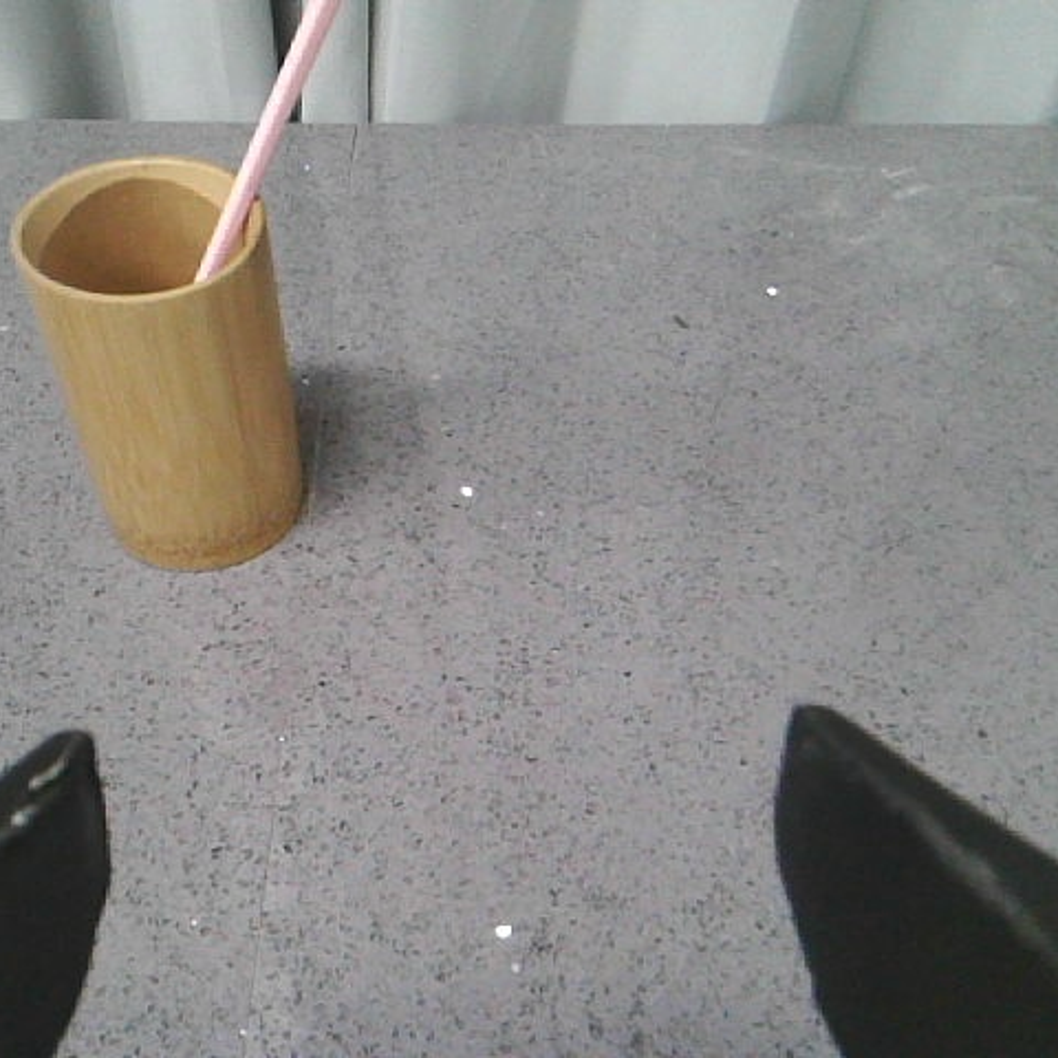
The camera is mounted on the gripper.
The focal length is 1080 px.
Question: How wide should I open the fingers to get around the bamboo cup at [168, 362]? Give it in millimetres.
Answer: 72 mm

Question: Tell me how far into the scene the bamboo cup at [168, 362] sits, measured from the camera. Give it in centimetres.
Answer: 33.0 cm

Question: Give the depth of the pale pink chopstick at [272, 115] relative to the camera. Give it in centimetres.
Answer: 33.6 cm

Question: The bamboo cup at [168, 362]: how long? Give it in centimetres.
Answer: 14.5 cm

